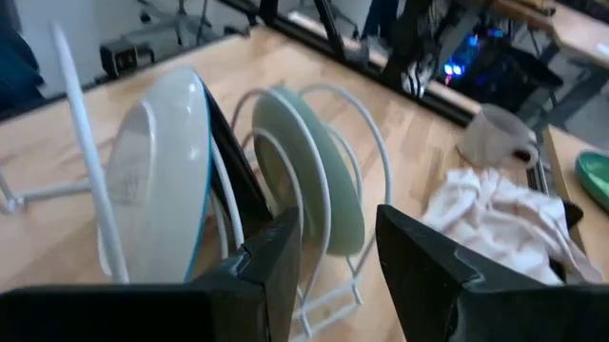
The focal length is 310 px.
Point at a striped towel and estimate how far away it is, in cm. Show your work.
Location: (500, 218)
Endpoints: (438, 190), (584, 255)
Span in the image = √((584 - 438)² + (255 - 190)²) = 160 px
True span ≈ 23.8 cm
Depth = focal length × true span / span in the image = 310 × 23.8 / 160 = 46.1 cm
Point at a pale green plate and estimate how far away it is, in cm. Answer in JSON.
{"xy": [273, 119], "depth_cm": 25.6}
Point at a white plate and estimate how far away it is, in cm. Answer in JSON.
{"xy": [169, 172], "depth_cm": 17.1}
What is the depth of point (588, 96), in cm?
208.2
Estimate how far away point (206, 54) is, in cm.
63.7
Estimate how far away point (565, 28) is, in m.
1.995
